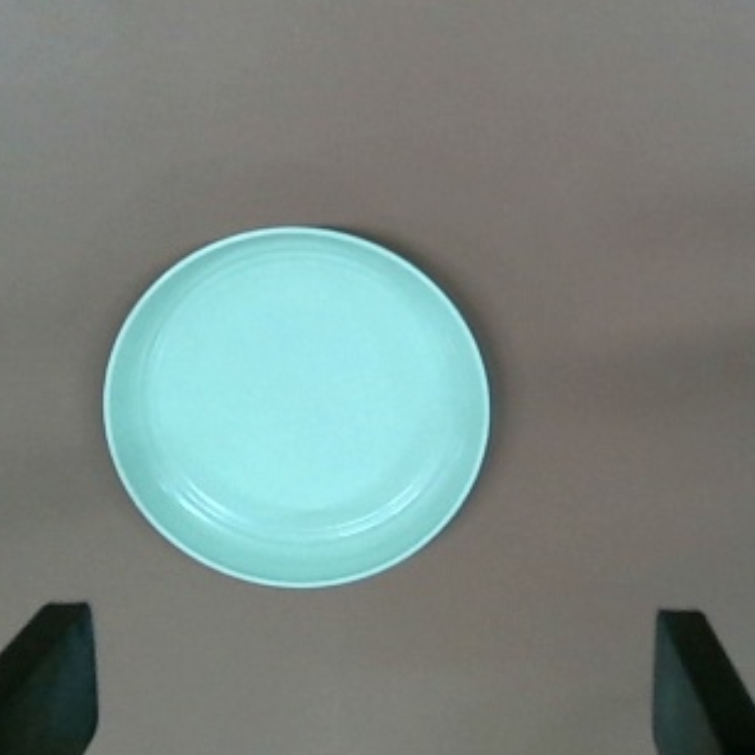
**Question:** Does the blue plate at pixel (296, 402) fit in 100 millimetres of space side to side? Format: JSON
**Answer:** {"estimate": false}

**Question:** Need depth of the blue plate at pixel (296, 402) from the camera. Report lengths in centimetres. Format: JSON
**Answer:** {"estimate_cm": 51.2}

